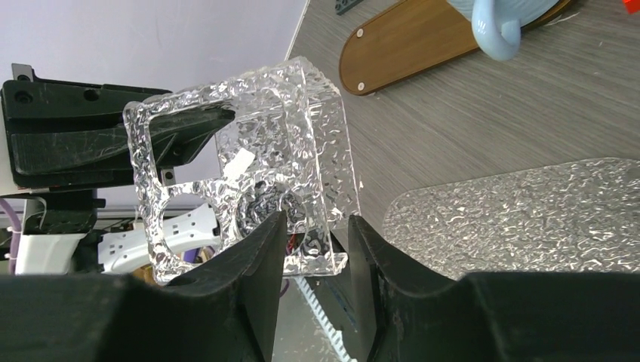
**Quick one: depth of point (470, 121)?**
36.1 centimetres.

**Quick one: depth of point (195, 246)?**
50.8 centimetres.

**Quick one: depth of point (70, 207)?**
31.1 centimetres.

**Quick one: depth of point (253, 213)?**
15.9 centimetres.

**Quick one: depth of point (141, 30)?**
57.8 centimetres.

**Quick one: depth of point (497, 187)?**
33.6 centimetres.

